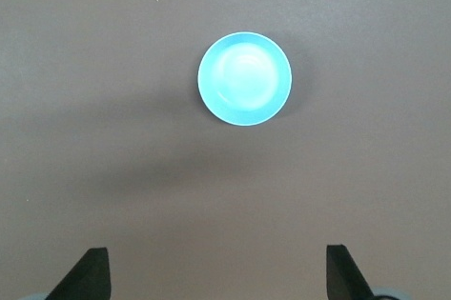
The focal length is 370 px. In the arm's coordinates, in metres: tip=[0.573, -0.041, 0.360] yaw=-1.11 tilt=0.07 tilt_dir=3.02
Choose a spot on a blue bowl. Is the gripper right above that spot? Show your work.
Blue bowl: pixel (244, 78)
Spot straight below the gripper: (242, 118)
Offset right in the image ≈ 0.003 m
Offset up in the image ≈ 0.053 m
Image right, in the arm's axes = (cos(yaw), sin(yaw)) = (cos(-1.11), sin(-1.11)) = (0.445, -0.896)
Image up, in the arm's axes = (-sin(yaw), cos(yaw)) = (0.896, 0.445)
Move = offset right × image right + offset up × image up = 0.003 × (0.445, -0.896) + 0.053 × (0.896, 0.445) = (0.049, 0.021) m
Target = tip + move = (0.573, -0.041) + (0.049, 0.021) = (0.622, -0.020) m
Length of the move = √(0.049² + 0.021²) = 0.053 m
Lined up (within 0.02 m)? 0.053 ≥ 0.02, so no
